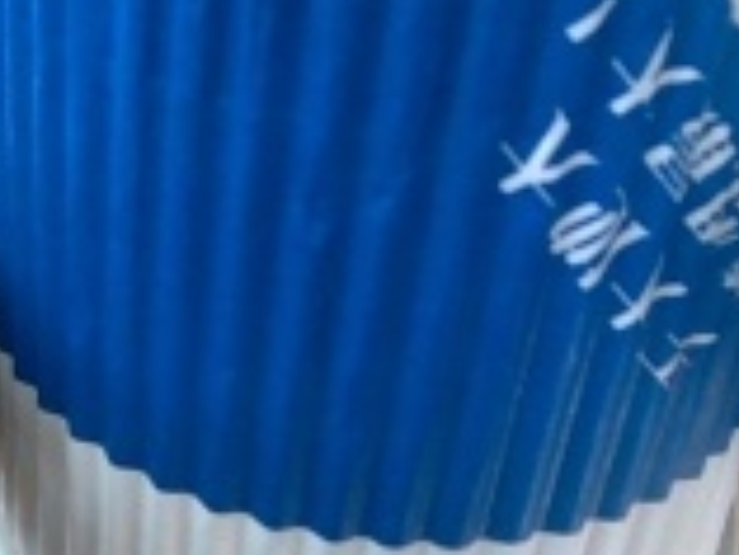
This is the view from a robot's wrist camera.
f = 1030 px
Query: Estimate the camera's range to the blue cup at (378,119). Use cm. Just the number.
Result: 6.1
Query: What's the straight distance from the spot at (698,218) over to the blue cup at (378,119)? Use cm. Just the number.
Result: 2.3
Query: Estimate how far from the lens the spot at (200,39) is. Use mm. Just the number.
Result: 60
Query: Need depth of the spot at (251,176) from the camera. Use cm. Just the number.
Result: 6.3
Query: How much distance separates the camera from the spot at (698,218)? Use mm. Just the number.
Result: 68
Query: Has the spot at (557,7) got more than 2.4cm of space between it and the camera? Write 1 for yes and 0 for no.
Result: 1
